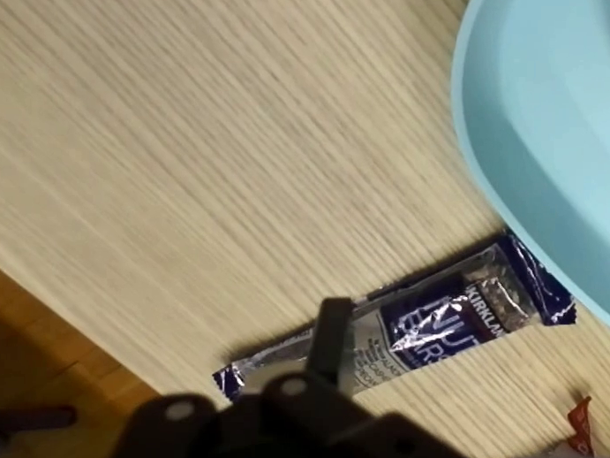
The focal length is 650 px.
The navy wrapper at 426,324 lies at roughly 27 centimetres from the camera.
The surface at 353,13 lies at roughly 23 centimetres from the camera.
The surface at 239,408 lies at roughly 12 centimetres from the camera.
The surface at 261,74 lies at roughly 25 centimetres from the camera.
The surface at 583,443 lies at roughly 30 centimetres from the camera.
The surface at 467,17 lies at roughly 20 centimetres from the camera.
